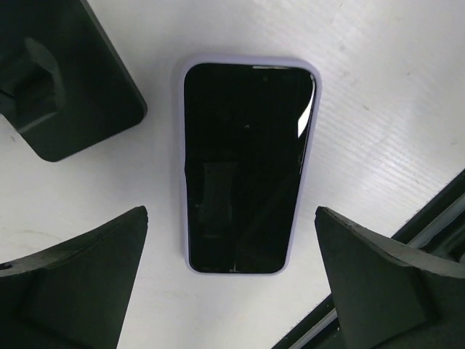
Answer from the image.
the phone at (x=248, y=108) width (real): 76 mm.
